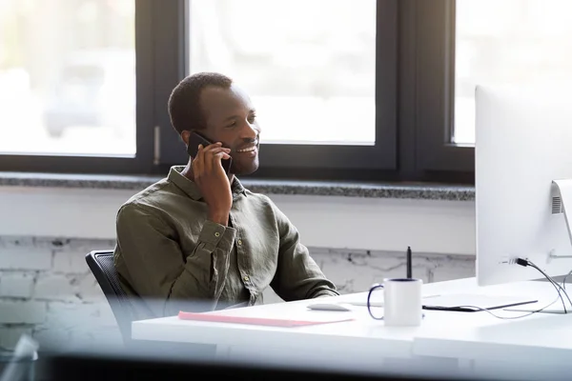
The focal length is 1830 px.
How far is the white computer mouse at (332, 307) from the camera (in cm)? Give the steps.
Opposite edges: (307, 306), (352, 307)
Actual span across the view: about 10.0 cm
Span in the image = sqrt((352 - 307)^2 + (307 - 306)^2) = 45 px
Depth = focal length * actual span / span in the image = 1830 * 10.0 / 45 = 406.7 cm
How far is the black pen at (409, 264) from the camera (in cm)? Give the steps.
Opposite edges: (409, 246), (409, 278)
Actual span across the view: about 6.9 cm
Span in the image = 278 - 246 = 32 px
Depth = focal length * actual span / span in the image = 1830 * 6.9 / 32 = 394.6 cm
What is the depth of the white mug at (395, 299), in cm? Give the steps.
Opposite edges: (366, 302), (421, 302)
Actual span across the view: about 11.6 cm
Span in the image = 421 - 366 = 55 px
Depth = focal length * actual span / span in the image = 1830 * 11.6 / 55 = 386.0 cm
